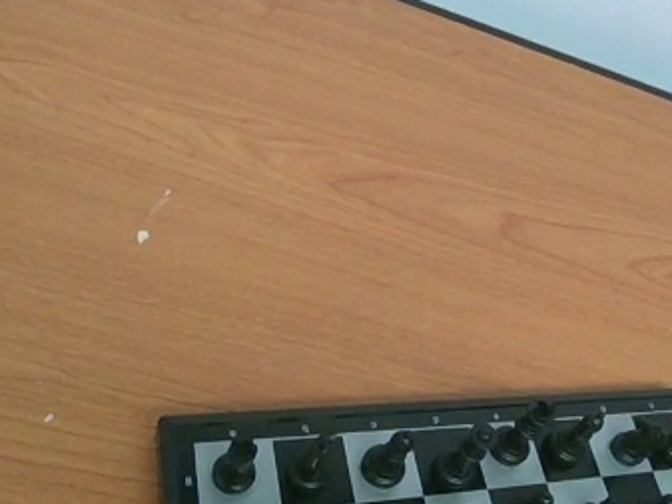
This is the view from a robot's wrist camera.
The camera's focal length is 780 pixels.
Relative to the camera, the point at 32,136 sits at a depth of 42.5 cm.
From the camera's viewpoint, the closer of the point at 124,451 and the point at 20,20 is the point at 124,451.
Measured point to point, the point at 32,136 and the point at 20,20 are 9.4 cm apart.
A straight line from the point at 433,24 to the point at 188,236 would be 28.3 cm long.
